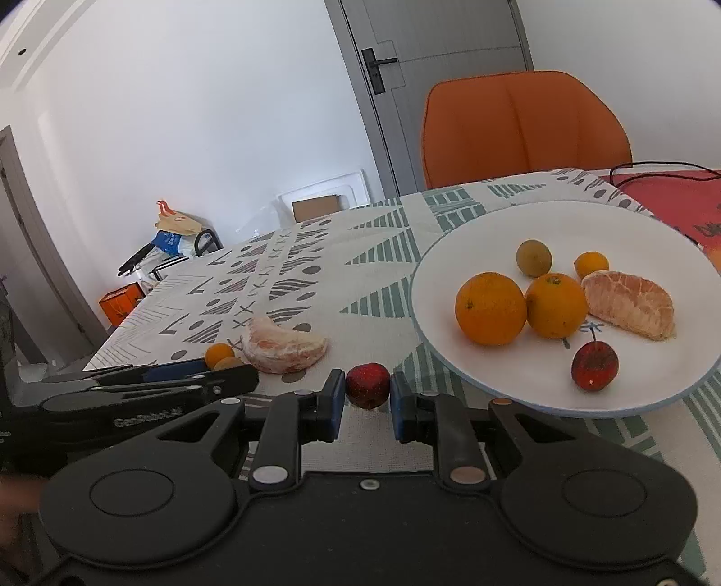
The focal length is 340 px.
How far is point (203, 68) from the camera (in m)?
1.276
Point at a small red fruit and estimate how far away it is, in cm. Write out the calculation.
Pixel: (366, 381)
Opposite edges: (367, 363), (367, 409)
Size in the image = 409 - 363 = 46 px
True size ≈ 1.8 cm
Distance from the camera = focal length × true size / size in the image = 340 × 1.8 / 46 = 13.3 cm
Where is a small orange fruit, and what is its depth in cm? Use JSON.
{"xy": [489, 304], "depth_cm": 16.8}
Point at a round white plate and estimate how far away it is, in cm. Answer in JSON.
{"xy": [529, 371], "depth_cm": 16.2}
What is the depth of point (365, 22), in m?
1.157
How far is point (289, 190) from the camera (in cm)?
165.8
